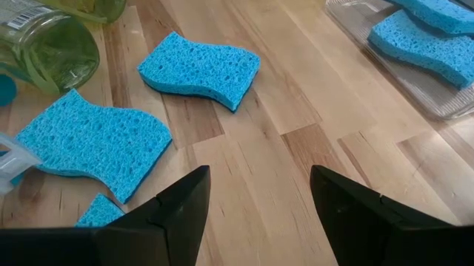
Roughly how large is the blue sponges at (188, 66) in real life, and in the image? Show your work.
Physical span: about 10.7 cm
Opposite edges: (148, 55), (251, 84)
Apparent span = sqrt((251 - 148)^2 + (84 - 55)^2) = 107 px
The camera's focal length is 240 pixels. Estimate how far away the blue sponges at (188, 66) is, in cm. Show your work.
Depth = focal length * physical span / apparent span = 240 * 10.7 / 107 = 24.0 cm
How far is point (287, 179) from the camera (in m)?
0.189
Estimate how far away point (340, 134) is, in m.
0.212
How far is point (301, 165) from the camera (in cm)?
19.6
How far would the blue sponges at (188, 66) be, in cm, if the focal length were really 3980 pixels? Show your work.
Depth = focal length * physical span / apparent span = 3980 * 10.7 / 107 = 398.0 cm
